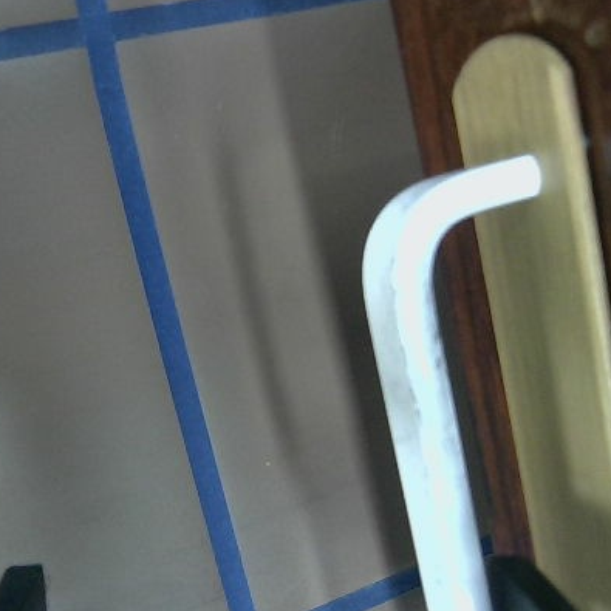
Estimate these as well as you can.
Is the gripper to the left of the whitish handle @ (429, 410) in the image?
yes
